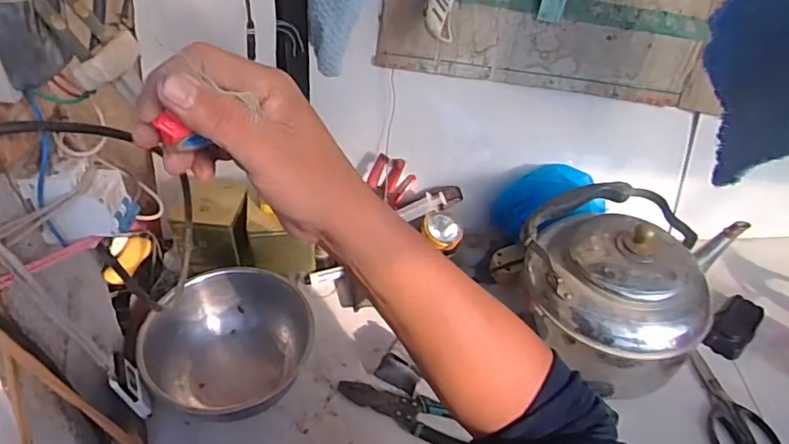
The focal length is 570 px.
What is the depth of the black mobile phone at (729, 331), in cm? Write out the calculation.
Edges: (748, 299), (718, 354)
Physical size across the line of sight ≈ 8.7 cm
Apparent size = sqrt((748 - 718)^2 + (354 - 299)^2) = 63 px
Depth = focal length * physical size / apparent size = 570 * 8.7 / 63 = 78.7 cm
